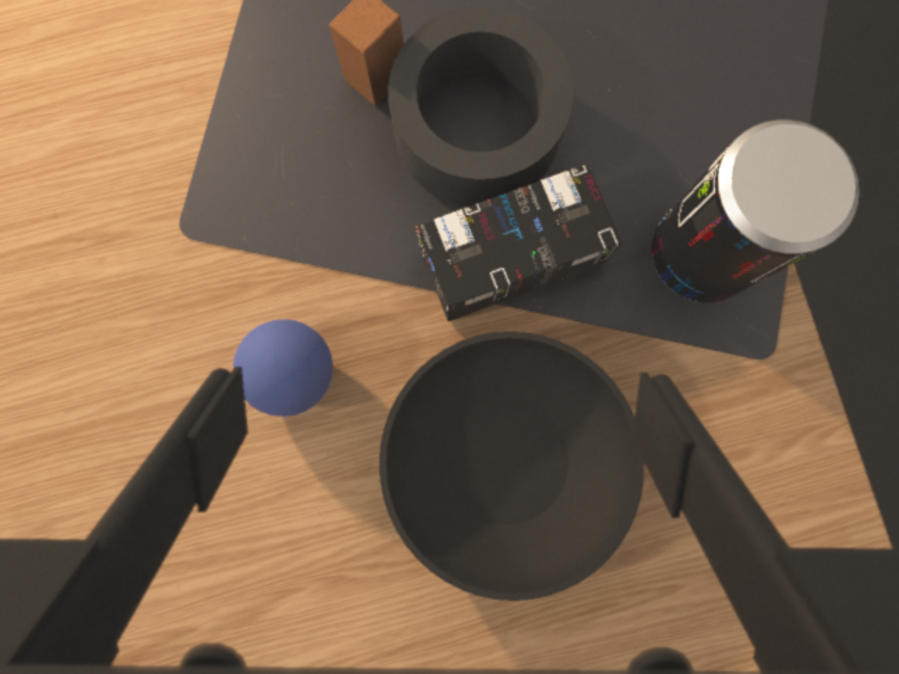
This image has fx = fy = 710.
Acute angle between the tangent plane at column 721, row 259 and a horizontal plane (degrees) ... 90
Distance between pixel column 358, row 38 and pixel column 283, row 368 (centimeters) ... 19.3
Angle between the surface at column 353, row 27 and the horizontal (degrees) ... 0
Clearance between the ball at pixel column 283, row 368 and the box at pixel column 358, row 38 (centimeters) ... 15.4
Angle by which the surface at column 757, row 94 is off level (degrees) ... 0
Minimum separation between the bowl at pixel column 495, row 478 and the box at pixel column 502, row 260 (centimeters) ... 1.9
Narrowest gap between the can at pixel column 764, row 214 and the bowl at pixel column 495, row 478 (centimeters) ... 7.5
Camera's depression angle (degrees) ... 81
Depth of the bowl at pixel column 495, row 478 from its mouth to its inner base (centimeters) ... 3.7
